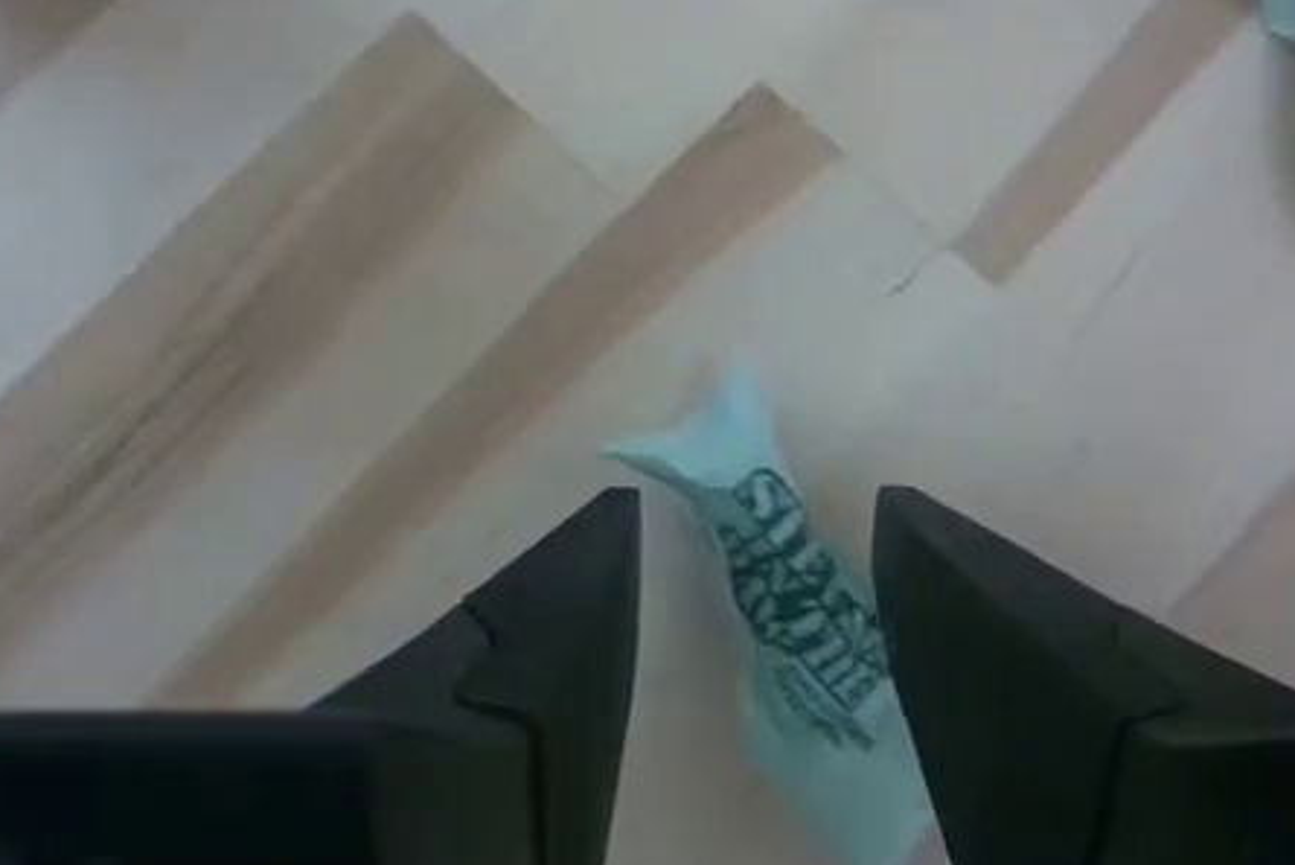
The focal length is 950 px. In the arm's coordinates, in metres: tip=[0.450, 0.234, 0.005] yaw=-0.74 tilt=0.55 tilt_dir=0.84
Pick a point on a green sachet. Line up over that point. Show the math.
Green sachet: at (790, 592)
Going straight down, the gripper lands at: (754, 522)
Gap right in the picture ≈ 0.005 m
Gap up in the picture ≈ -0.008 m
Picture right, in the arm's axes = (cos(yaw), sin(yaw)) = (cos(-0.74), sin(-0.74)) = (0.738, -0.674)
Picture up, in the arm's axes = (-sin(yaw), cos(yaw)) = (0.674, 0.738)
Move = gap right × picture right + gap up × picture up = 0.005 × (0.738, -0.674) + (-0.008) × (0.674, 0.738) = (-0.002, -0.009) m
Target = tip + move = (0.450, 0.234) + (-0.002, -0.009) = (0.448, 0.225) m
Length of the move = √((-0.002)² + (-0.009)²) = 0.009 m
Already lined up (within 0.02 m)? 0.009 < 0.02, so yes
